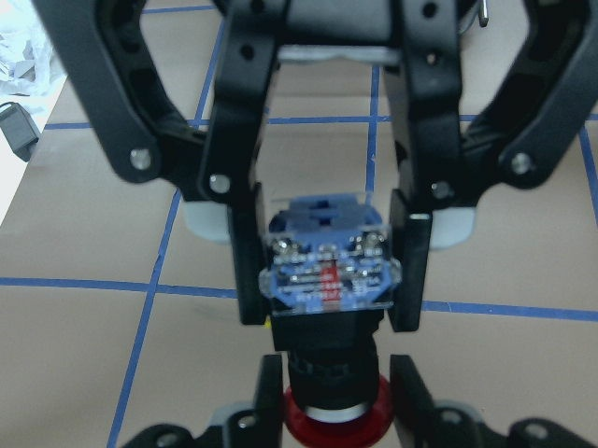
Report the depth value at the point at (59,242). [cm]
54.0
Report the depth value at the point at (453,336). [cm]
42.1
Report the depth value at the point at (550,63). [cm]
10.0
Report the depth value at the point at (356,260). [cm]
11.9
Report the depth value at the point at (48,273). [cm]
52.4
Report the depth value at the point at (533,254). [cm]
44.4
